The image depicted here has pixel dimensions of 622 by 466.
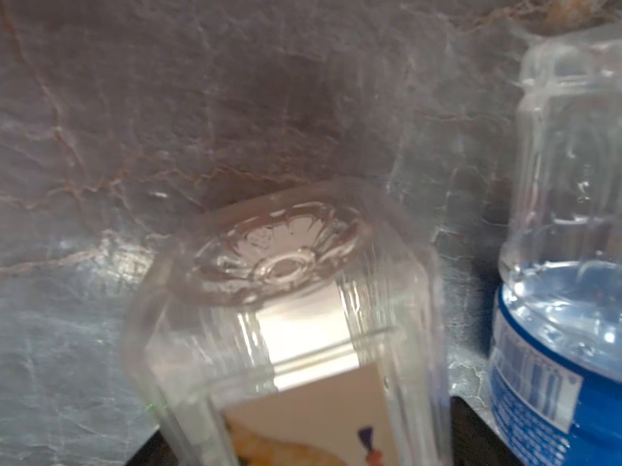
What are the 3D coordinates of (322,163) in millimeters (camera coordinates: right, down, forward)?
(4, -20, 102)

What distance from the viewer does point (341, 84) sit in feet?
0.310

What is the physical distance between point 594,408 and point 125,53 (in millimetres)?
143

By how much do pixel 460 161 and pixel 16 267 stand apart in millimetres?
140

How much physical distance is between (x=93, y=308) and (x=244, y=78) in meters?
0.082

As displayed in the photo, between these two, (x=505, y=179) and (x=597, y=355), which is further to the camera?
(x=505, y=179)

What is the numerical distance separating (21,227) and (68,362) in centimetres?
4.5

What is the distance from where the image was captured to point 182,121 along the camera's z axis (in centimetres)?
9.2

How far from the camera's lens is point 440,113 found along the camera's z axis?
101mm

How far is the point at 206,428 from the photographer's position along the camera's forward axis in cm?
7.5

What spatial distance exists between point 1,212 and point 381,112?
11.1cm

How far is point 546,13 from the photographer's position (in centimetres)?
9.5

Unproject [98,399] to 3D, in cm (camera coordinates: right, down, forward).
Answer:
(-7.5, 5.5, 12.0)

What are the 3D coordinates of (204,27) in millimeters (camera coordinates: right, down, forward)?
(-27, -49, 85)

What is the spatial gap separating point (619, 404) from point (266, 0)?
126 mm

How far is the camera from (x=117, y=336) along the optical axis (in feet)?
0.371

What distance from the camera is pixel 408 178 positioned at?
0.107 meters

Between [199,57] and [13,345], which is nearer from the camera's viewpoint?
[199,57]

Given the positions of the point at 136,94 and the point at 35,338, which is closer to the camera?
the point at 136,94

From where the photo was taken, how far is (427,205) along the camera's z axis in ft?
0.366

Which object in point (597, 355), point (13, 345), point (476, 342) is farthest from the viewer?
point (476, 342)

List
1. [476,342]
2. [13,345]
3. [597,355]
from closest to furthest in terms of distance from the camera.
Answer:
[597,355]
[13,345]
[476,342]

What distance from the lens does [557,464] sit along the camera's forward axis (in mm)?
90
